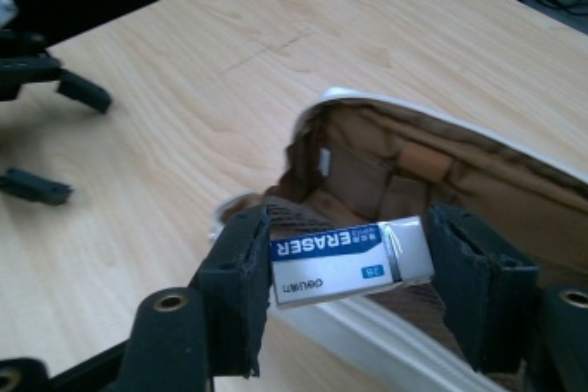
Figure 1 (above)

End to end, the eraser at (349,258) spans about 0.04 m.
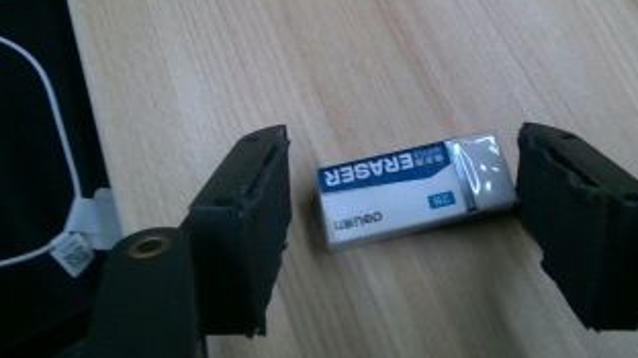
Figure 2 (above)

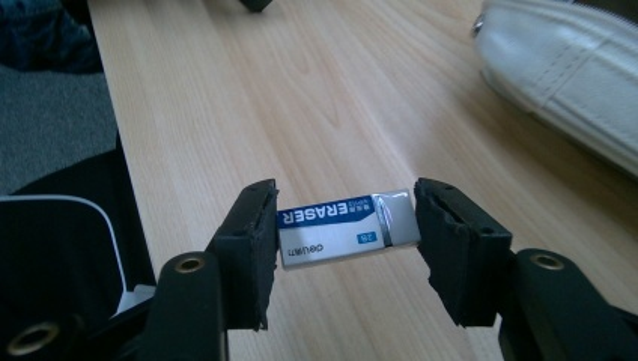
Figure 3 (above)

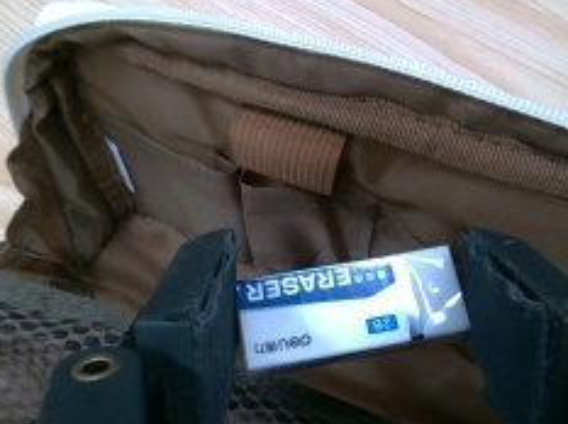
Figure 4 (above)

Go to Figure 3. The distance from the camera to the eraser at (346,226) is 0.09 m.
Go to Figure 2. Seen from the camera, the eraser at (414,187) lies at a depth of 0.10 m.
